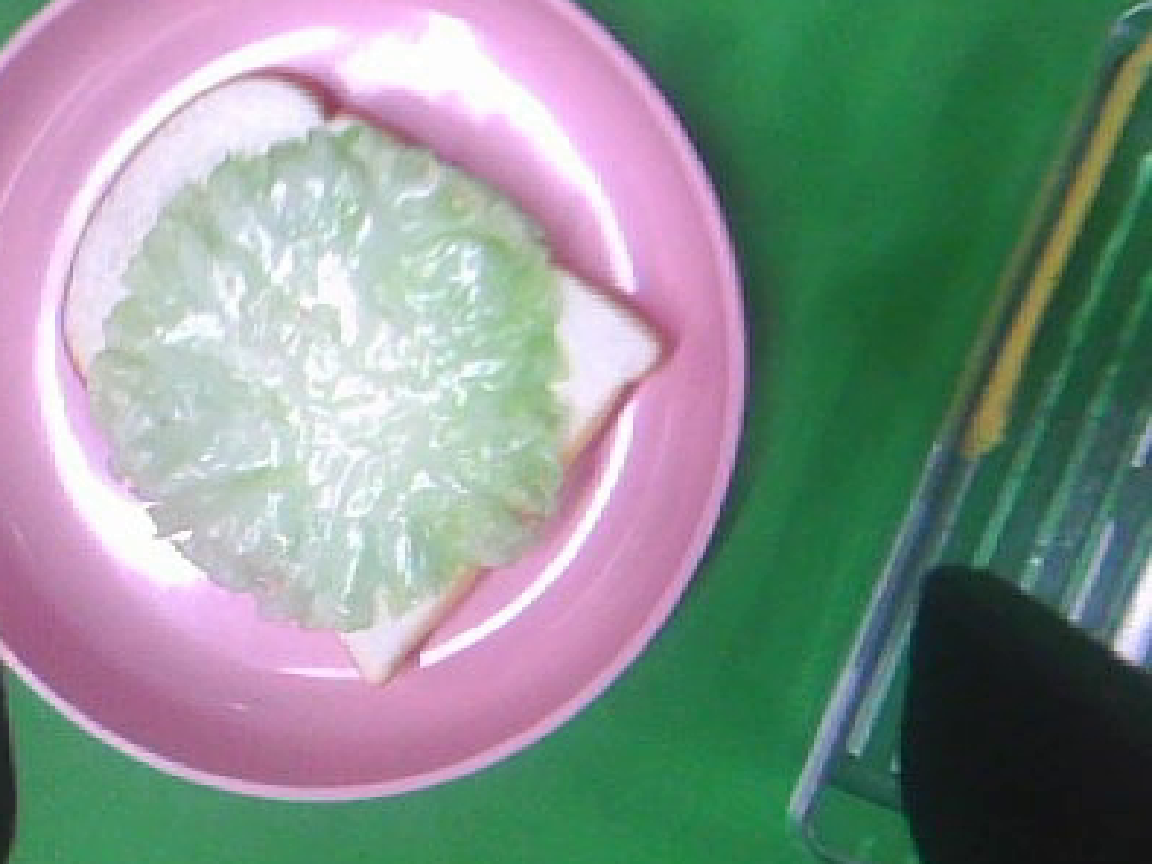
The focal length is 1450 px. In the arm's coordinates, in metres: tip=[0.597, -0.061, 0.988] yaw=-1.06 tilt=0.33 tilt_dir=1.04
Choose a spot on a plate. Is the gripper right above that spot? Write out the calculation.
Plate: at (412, 21)
Spot straight below the gripper: (567, 374)
Offset right in the picture ≈ -0.042 m
Offset up in the picture ≈ 0.084 m
Picture right, in the arm's axes = (cos(yaw), sin(yaw)) = (cos(-1.06), sin(-1.06)) = (0.489, -0.872)
Picture up, in the arm's axes = (-sin(yaw), cos(yaw)) = (0.872, 0.489)
Move = offset right × picture right + offset up × picture up = -0.042 × (0.489, -0.872) + 0.084 × (0.872, 0.489) = (0.053, 0.078) m
Goal = tip + move = (0.597, -0.061) + (0.053, 0.078) = (0.650, 0.017) m
Length of the move = √(0.053² + 0.078²) = 0.094 m
Lined up (within 0.02 m)? 0.094 ≥ 0.02, so no
